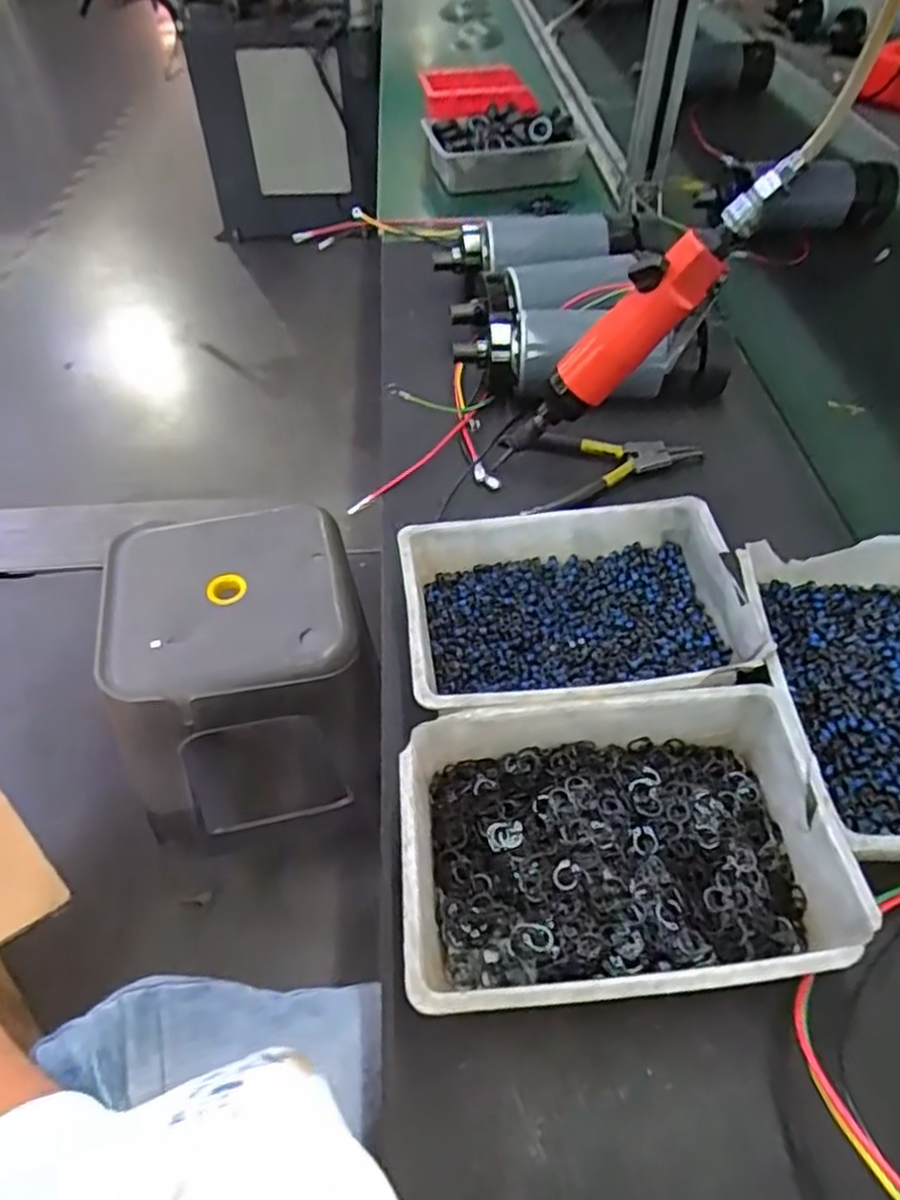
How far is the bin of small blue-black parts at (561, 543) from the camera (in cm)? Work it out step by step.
Edge pixels: (407, 646), (757, 611)
Physical size ≈ 21.9 cm
Apparent size = √((757 − 407)² + (646 − 611)²) = 352 px
Focal length ≈ 730 px
Distance = focal length × physical size ÷ apparent size = 730 × 21.9 ÷ 352 = 45.4 cm
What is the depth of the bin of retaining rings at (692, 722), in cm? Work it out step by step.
Edge pixels: (403, 958), (880, 912)
Physical size ≈ 23.7 cm
Apparent size = √((880 − 403)² + (958 − 912)²) = 479 px
Distance = focal length × physical size ÷ apparent size = 730 × 23.7 ÷ 479 = 36.1 cm
